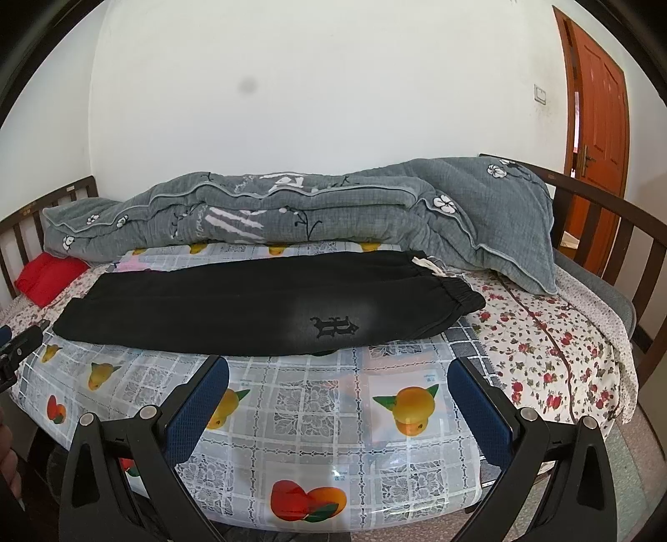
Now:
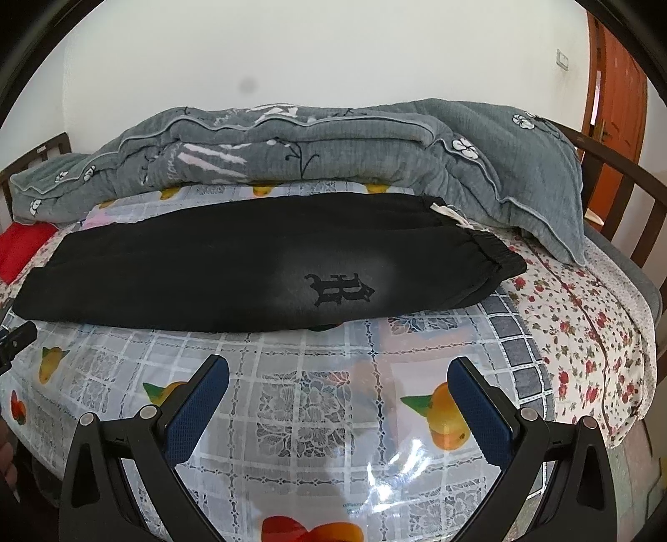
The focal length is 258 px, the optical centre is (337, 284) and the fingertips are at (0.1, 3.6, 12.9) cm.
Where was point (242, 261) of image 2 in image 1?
[264, 308]
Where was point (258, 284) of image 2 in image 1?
[276, 324]
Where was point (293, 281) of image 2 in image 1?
[302, 322]
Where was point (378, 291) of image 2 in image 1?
[362, 327]
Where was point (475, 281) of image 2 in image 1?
[439, 316]
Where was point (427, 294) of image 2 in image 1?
[400, 328]
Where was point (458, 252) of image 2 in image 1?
[429, 295]
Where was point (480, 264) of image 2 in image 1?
[446, 303]
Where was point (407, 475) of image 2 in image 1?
[379, 453]
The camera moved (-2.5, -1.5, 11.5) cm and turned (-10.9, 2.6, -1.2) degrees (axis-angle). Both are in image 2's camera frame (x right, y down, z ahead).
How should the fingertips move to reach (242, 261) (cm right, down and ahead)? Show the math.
Same point in image 1: (264, 308)
Lens distortion: small
With the camera's turn undone = (264, 308) rotated by (10.9, -2.6, 1.2) degrees = (251, 257)
Parallax in x = 251 - 242 = 9 px, too small to triangulate
Depth: about 30.3 cm
Right of the camera: about -11.8 cm
Down from the camera: about -2.9 cm
Offset = (right, down, depth) - fingertips = (-11.8, -2.9, 30.3) - (0.1, 3.6, 12.9) = (-11.9, -6.5, 17.4) cm
Would the fingertips close on that exact spot? no
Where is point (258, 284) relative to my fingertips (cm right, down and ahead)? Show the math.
Same point in image 1: (276, 324)
Lens distortion: too large to triangulate
Depth: about 27.7 cm
Right of the camera: about -8.7 cm
Down from the camera: about -0.1 cm
Offset = (right, down, depth) - fingertips = (-8.7, -0.1, 27.7) - (0.1, 3.6, 12.9) = (-8.8, -3.7, 14.8) cm
Would the fingertips close on that exact spot? no
